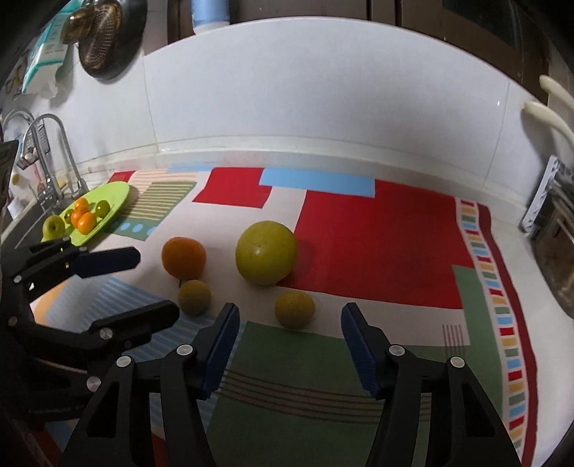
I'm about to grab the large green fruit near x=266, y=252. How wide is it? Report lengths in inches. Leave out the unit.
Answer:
1.8
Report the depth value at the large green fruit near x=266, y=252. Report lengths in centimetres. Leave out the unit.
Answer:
15.5
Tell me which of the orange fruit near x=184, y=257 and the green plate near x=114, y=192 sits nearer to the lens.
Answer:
orange fruit
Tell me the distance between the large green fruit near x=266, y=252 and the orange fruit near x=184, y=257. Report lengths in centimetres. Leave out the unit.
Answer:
6.9
